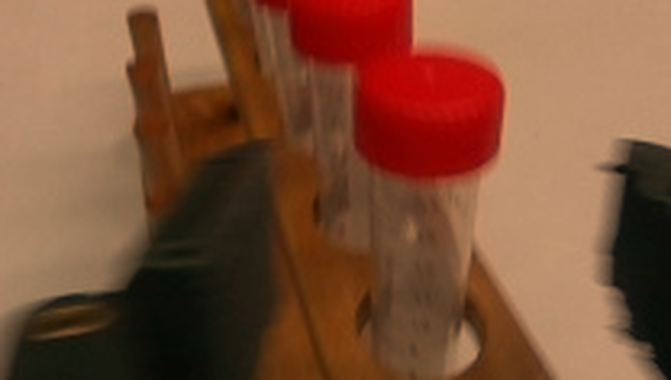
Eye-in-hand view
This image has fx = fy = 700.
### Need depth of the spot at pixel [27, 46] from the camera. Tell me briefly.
Looking through the camera, the spot at pixel [27, 46] is about 14.0in away.

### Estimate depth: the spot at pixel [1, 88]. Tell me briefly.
Relative to the camera, the spot at pixel [1, 88] sits at a depth of 12.9in.

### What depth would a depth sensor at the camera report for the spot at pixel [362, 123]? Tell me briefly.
Along the camera's viewing axis, the spot at pixel [362, 123] is 3.9in out.

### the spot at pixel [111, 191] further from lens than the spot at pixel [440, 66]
yes

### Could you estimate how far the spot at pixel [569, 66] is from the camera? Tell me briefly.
The spot at pixel [569, 66] is at a depth of 13.4in.

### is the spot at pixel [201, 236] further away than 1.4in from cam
yes

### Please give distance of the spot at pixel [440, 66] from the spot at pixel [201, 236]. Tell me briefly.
The spot at pixel [440, 66] and the spot at pixel [201, 236] are 1.5in apart.

